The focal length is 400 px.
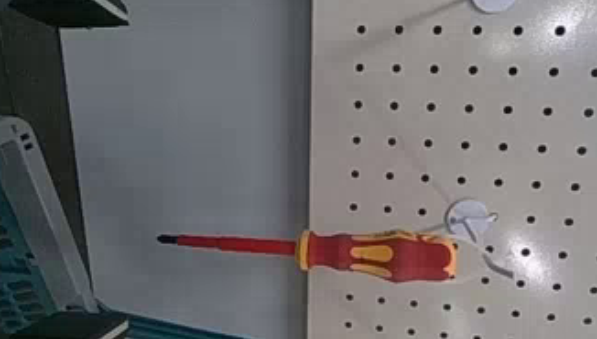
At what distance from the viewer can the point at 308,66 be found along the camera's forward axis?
35.5cm

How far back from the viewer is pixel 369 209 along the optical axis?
1.116 feet

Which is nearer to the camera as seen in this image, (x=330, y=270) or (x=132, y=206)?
(x=330, y=270)

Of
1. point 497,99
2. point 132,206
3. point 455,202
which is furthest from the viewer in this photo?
point 132,206

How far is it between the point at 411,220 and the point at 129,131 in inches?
11.34

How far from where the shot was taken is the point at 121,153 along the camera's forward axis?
416mm

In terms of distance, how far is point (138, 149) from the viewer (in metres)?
0.411

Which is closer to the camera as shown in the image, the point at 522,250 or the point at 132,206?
the point at 522,250

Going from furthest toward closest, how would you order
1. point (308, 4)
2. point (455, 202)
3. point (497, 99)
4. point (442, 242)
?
point (308, 4)
point (455, 202)
point (497, 99)
point (442, 242)

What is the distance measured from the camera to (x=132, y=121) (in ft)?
1.330

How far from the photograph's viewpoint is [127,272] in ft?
1.474

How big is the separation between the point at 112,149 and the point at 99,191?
51mm

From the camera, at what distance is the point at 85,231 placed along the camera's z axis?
1.472ft

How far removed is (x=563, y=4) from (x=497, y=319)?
25.9cm

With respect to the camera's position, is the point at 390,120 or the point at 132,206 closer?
the point at 390,120

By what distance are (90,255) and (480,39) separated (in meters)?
0.449

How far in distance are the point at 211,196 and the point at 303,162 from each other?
102 millimetres

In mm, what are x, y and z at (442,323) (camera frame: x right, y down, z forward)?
(130, 139, 348)

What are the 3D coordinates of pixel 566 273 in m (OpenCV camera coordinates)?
(0.223, 0.087, 0.315)

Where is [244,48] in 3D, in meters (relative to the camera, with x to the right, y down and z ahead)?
(-0.048, -0.109, 0.364)

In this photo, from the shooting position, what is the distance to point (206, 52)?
1.223ft

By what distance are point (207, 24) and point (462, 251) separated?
0.302 meters

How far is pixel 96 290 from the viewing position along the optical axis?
0.465 meters
